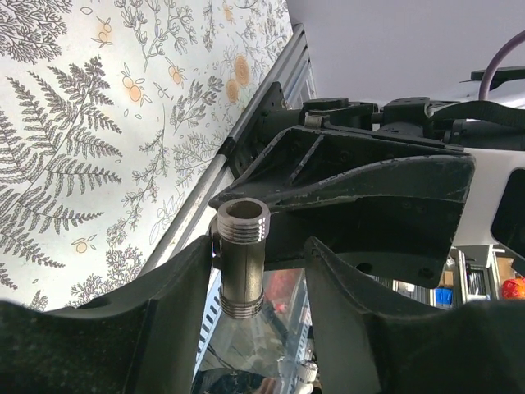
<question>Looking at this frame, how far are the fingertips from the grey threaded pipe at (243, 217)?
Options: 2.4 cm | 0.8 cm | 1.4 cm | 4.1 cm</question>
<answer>2.4 cm</answer>
